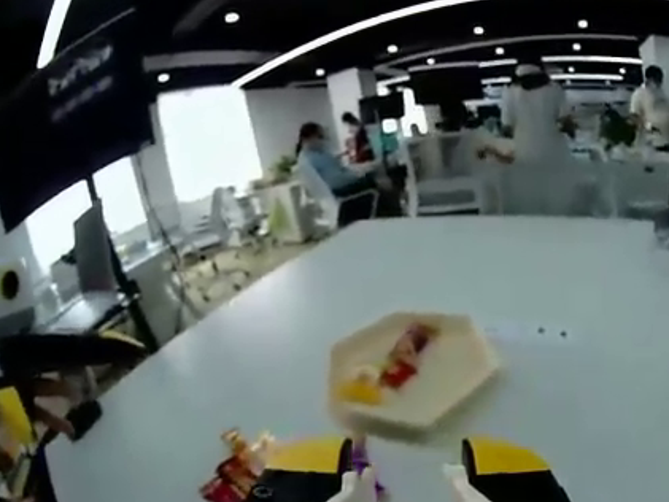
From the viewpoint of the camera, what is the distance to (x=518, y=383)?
31.6 centimetres

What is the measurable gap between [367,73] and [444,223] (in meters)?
6.103

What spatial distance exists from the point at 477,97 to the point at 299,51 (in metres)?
2.954

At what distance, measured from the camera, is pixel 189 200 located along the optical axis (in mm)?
4799

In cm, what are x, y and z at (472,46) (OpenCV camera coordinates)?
(218.0, -370.1, 480.5)

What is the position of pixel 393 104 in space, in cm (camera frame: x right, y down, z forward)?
(60.7, -172.4, 363.0)

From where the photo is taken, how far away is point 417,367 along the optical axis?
0.391 m

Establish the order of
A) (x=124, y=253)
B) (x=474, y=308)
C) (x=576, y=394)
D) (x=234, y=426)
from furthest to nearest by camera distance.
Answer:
1. (x=124, y=253)
2. (x=474, y=308)
3. (x=234, y=426)
4. (x=576, y=394)

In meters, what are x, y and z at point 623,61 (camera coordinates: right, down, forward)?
(4.891, -3.775, 3.701)

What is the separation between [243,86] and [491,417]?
6.360 m

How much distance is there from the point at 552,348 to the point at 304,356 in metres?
0.355

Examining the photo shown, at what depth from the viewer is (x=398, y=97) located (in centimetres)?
357.4

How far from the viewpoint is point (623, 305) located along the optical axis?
36.7 cm

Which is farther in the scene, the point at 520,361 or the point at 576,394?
the point at 520,361

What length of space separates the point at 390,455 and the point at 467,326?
0.207 metres

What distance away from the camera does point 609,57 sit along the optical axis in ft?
12.719

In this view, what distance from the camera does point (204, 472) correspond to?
31.2cm

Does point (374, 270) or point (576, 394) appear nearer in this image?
point (576, 394)

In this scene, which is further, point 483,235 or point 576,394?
point 483,235

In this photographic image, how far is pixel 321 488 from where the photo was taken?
66mm

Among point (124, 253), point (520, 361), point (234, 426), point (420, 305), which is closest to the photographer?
point (520, 361)

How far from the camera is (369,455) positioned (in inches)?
11.50

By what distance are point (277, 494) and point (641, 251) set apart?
786 mm
